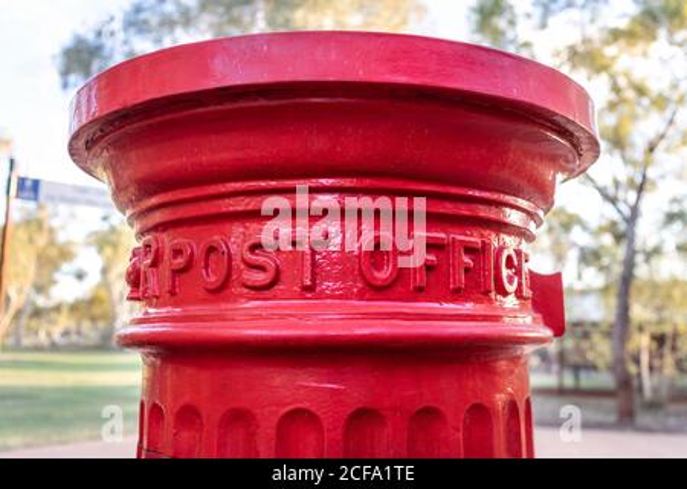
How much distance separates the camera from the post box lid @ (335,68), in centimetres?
It's about 102.3 centimetres away.

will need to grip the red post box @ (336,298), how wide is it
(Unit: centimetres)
Probably around 51.7 centimetres.

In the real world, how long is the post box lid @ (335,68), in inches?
It's 20.2 inches long.

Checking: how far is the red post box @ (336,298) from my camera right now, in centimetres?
About 108.1 centimetres from the camera.

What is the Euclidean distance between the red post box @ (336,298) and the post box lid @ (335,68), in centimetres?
Estimated: 23.6 centimetres.

